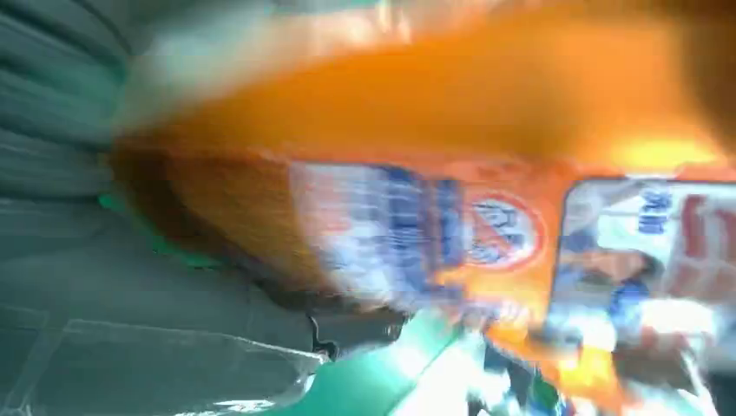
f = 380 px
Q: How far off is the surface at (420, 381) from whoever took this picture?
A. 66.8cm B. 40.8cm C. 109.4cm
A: A
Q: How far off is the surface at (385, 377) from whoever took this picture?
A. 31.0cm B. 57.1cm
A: B
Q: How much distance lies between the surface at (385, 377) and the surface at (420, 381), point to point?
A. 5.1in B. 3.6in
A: A
